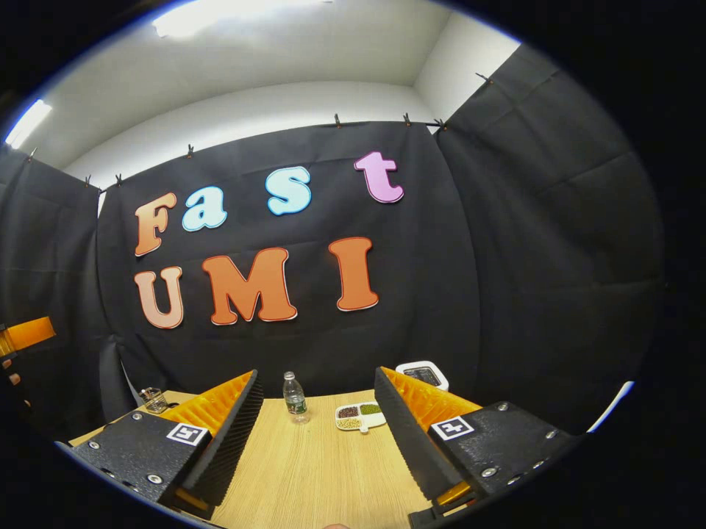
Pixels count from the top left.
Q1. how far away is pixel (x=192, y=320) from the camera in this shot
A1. 80.8 cm

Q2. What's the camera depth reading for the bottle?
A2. 58.7 cm

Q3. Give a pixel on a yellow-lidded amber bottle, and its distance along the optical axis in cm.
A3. No yellow-lidded amber bottle in view

